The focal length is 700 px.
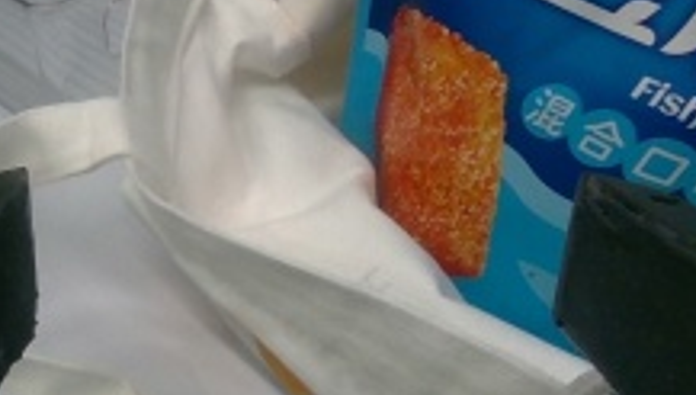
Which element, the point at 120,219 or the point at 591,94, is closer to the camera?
the point at 591,94

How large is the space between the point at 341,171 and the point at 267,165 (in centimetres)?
2.8

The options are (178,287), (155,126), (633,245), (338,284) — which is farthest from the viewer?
(178,287)

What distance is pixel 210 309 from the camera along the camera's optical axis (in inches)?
10.59

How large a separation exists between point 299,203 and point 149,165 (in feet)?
0.186

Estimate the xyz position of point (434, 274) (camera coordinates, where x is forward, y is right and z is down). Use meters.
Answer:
(0.203, 0.023, 0.021)

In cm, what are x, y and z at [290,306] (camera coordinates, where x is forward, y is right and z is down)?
(17.6, -1.5, 2.7)

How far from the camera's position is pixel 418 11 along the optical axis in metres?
0.241

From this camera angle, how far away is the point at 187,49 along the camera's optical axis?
264 millimetres

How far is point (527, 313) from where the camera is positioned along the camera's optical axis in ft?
0.754

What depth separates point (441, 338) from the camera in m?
0.154

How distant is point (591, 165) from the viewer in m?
0.199

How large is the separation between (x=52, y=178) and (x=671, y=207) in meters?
0.167

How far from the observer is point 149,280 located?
27.5 centimetres

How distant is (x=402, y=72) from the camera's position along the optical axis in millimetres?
253

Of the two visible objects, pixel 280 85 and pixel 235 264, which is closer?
pixel 235 264

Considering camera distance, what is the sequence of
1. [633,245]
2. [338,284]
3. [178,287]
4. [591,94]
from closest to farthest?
[633,245]
[338,284]
[591,94]
[178,287]

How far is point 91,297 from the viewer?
265 mm

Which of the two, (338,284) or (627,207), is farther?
(338,284)

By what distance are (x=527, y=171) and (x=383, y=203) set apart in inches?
2.63

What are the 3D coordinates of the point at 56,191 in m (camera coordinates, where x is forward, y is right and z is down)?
(0.307, -0.135, -0.003)

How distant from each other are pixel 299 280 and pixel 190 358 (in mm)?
103
